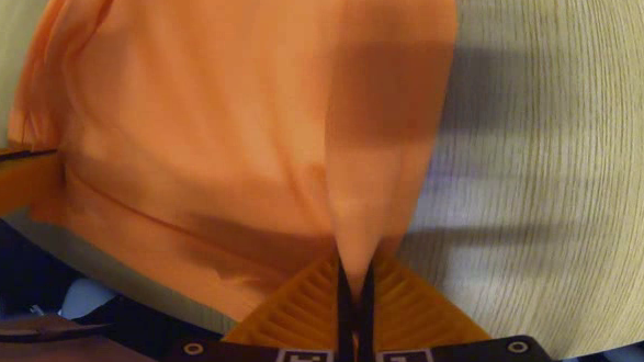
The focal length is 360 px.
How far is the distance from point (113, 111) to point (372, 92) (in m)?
0.146

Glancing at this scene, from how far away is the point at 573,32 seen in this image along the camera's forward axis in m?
0.125

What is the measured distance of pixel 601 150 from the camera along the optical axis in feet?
0.415

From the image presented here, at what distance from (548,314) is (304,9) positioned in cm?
20.8

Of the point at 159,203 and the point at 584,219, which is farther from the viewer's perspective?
the point at 159,203

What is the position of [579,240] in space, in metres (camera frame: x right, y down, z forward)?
(0.118, 0.039, 0.132)

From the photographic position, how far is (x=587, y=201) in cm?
13.0

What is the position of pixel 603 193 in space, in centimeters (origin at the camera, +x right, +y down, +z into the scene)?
(13.0, 1.5, 12.7)

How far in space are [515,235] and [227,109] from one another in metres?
0.147

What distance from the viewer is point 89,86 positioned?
178 millimetres

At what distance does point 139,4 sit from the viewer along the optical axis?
16.6 centimetres

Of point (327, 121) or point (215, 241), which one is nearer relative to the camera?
point (327, 121)

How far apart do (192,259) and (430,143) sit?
13.3cm

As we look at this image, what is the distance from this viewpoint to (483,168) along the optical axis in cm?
14.0

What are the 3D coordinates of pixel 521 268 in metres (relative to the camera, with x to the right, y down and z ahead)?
(0.088, 0.050, 0.139)

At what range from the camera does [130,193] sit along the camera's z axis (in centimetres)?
17.7

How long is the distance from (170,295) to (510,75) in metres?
0.232

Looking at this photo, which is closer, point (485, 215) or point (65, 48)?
point (485, 215)

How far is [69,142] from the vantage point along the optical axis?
186 mm

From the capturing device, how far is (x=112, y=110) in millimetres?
175

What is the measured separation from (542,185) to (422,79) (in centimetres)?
7.7
